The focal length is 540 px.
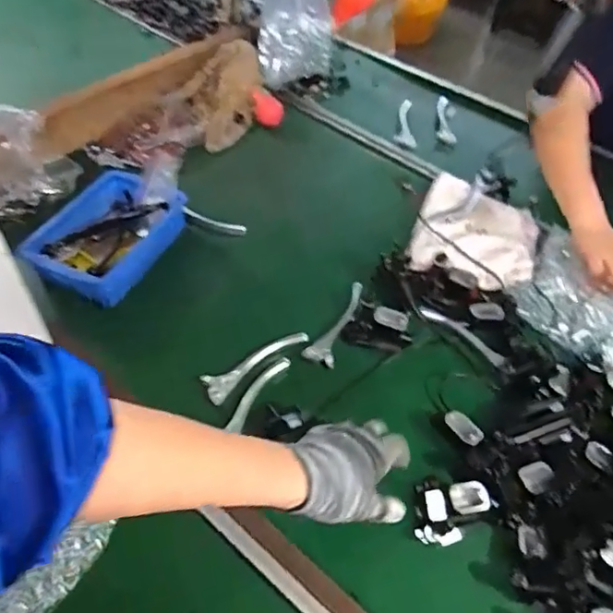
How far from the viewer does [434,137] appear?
1.021 meters

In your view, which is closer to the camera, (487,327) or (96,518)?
(96,518)

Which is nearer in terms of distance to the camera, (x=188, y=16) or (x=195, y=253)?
(x=195, y=253)

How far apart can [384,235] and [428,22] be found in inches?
84.61

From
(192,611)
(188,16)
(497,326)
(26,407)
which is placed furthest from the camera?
(188,16)

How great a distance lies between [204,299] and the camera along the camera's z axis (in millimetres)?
760

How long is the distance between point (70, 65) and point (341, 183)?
0.682 m

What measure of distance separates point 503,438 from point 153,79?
0.803 meters

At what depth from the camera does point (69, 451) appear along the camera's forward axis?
0.273 metres

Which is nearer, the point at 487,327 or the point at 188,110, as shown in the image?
the point at 487,327

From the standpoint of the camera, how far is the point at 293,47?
39.86 inches

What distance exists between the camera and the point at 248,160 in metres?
0.924

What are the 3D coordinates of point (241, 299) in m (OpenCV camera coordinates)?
(-0.092, -0.010, 0.761)

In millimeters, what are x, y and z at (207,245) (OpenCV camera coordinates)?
(-149, -92, 809)

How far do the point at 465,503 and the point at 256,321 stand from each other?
34.8cm

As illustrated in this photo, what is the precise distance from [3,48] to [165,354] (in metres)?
0.833

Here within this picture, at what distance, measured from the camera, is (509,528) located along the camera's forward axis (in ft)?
1.827

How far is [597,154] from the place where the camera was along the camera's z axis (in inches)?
35.66

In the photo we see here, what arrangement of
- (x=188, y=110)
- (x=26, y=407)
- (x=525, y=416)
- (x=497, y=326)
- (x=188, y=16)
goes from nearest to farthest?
(x=26, y=407) → (x=525, y=416) → (x=497, y=326) → (x=188, y=110) → (x=188, y=16)

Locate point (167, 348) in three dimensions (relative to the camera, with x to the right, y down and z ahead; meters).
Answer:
(-0.184, 0.056, 0.712)

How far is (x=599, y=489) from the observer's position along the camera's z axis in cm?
54.4

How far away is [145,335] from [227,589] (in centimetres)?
34.4

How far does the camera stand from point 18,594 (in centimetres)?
48.6
